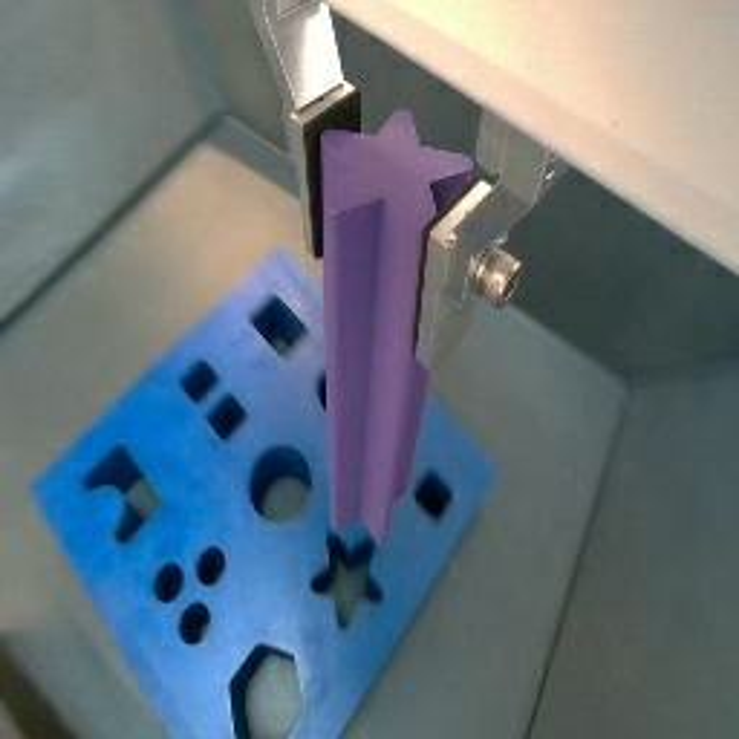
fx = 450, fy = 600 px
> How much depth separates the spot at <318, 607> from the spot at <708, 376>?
81 mm
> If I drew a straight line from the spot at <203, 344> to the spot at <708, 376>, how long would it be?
403 mm
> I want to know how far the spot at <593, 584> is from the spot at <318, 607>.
200 mm
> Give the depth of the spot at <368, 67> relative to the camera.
414 mm
